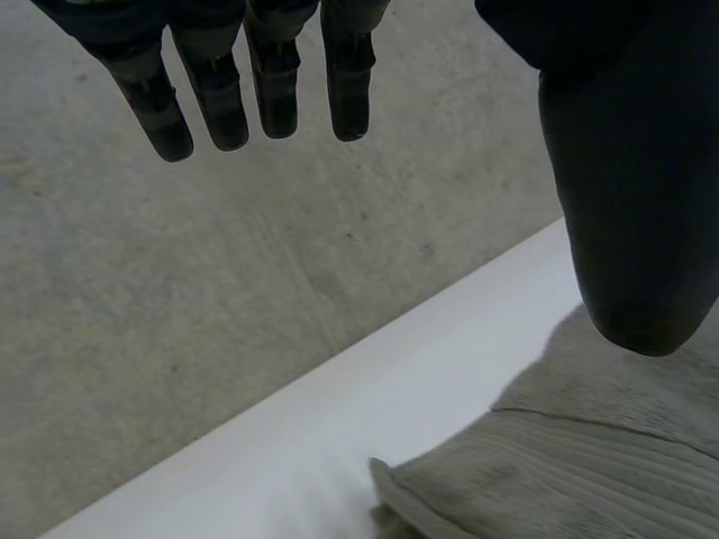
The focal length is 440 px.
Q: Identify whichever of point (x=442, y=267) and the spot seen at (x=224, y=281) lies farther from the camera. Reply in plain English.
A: Of point (x=442, y=267) and the spot seen at (x=224, y=281), the one with the larger depth is point (x=442, y=267).
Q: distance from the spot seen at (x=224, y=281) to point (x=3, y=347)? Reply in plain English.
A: The distance separating the spot seen at (x=224, y=281) and point (x=3, y=347) is roughly 26.5 centimeters.
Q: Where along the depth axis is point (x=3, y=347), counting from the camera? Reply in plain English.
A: Point (x=3, y=347) sits 52.3 centimeters from the camera.
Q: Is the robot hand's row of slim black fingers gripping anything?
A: No, nothing
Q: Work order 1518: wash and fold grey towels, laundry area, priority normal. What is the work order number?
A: 1518
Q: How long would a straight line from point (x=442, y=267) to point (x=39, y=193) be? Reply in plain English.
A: The vector from point (x=442, y=267) to point (x=39, y=193) has a length of 57.6 centimeters.
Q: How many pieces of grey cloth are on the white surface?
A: One
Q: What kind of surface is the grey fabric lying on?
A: It is lying on a smooth, plain white surface.
